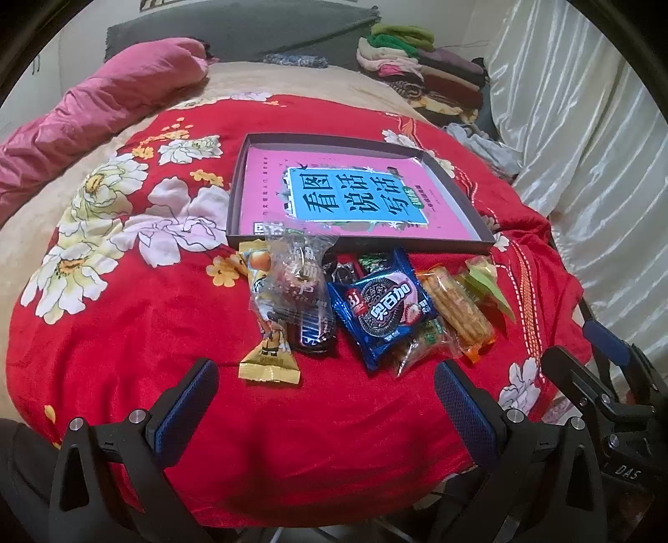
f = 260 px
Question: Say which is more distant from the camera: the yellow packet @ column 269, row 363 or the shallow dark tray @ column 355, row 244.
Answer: The shallow dark tray.

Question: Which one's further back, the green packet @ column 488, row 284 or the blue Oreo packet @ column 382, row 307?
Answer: The green packet.

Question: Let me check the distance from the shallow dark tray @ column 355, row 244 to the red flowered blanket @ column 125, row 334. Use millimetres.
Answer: 221 mm.

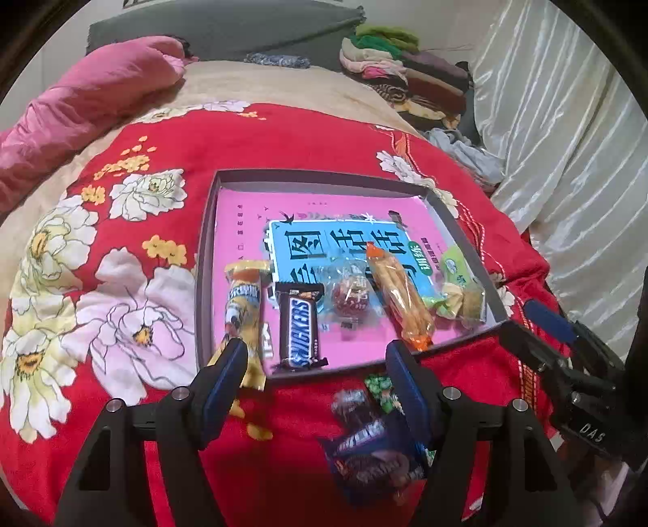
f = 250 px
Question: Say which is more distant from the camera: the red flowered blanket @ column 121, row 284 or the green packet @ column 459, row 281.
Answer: The green packet.

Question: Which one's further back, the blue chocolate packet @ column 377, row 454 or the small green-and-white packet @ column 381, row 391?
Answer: The small green-and-white packet.

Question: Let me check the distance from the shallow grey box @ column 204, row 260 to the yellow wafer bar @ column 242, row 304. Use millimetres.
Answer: 62 mm.

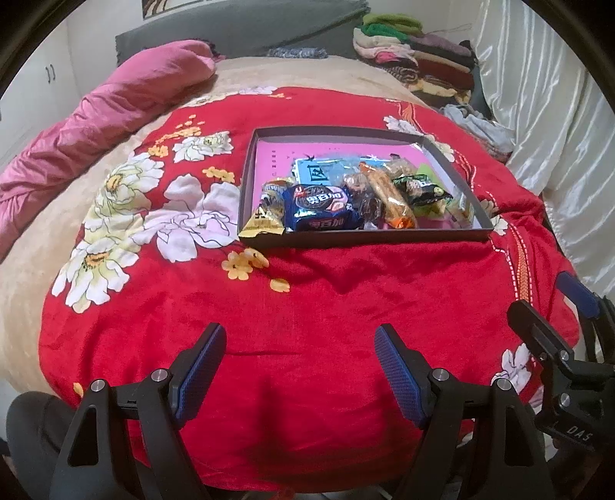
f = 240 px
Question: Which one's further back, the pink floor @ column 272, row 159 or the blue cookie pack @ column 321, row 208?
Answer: The pink floor.

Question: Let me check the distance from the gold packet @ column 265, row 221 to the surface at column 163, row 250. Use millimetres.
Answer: 106 mm.

